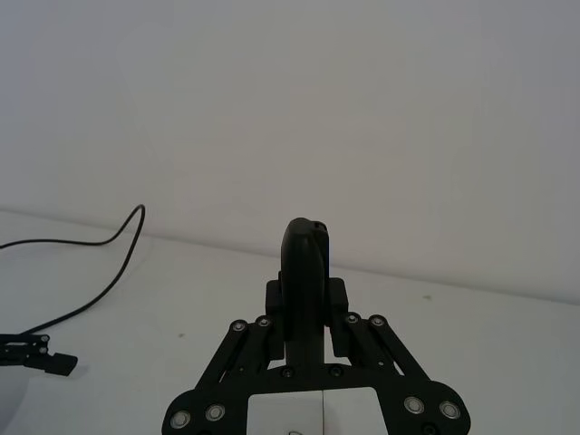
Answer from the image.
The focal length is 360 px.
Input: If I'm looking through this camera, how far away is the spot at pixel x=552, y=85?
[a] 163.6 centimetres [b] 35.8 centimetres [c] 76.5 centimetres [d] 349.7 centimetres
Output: b
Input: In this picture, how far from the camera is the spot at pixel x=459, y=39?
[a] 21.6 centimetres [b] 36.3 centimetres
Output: b
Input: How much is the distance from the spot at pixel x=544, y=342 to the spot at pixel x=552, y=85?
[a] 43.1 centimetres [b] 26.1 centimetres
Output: b
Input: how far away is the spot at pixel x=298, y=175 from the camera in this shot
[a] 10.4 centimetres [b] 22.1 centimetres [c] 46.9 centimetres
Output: c
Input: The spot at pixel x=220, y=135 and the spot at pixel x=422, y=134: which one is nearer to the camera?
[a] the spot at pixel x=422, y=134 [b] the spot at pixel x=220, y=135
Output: a
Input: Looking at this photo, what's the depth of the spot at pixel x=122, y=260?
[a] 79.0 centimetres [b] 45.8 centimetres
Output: b
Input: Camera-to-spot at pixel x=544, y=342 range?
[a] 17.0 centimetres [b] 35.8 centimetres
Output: b
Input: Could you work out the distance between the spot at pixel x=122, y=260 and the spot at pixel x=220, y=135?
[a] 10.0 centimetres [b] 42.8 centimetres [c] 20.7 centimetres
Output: c
